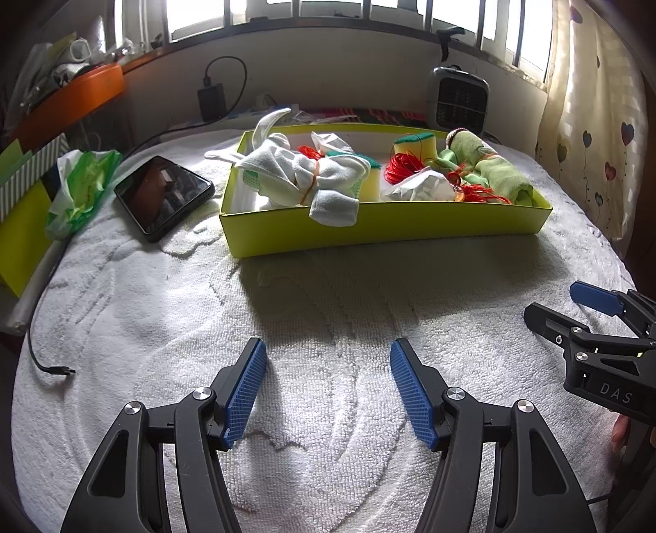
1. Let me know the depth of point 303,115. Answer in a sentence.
That's 34.1 centimetres.
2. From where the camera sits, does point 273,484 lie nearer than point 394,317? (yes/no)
Yes
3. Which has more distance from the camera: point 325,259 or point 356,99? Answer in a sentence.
I'd go with point 356,99.
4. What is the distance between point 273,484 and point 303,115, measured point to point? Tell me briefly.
About 43.5 centimetres.
